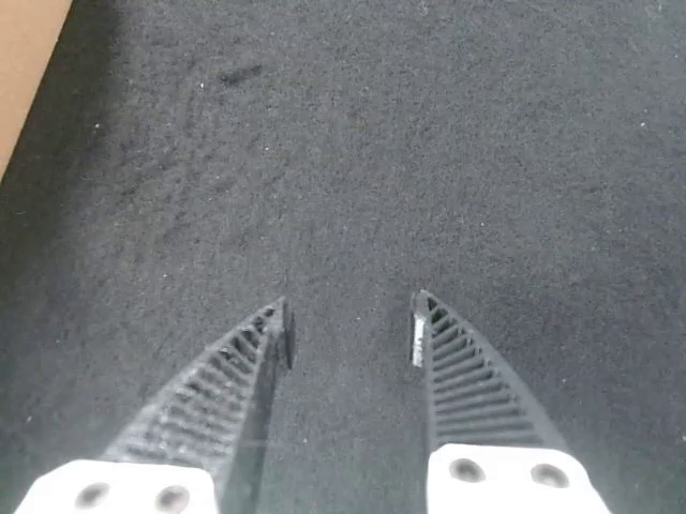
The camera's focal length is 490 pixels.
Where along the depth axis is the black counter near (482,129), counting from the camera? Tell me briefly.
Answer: From the viewpoint of this photo, the black counter near (482,129) is 0.199 m away.
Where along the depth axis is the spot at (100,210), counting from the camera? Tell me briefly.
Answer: From the viewpoint of this photo, the spot at (100,210) is 0.201 m away.
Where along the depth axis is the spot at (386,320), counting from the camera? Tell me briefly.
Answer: From the viewpoint of this photo, the spot at (386,320) is 0.182 m away.
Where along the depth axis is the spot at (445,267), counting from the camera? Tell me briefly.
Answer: From the viewpoint of this photo, the spot at (445,267) is 0.186 m away.
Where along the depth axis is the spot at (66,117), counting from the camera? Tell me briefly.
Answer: From the viewpoint of this photo, the spot at (66,117) is 0.214 m away.
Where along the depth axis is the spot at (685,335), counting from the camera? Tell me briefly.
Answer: From the viewpoint of this photo, the spot at (685,335) is 0.174 m away.
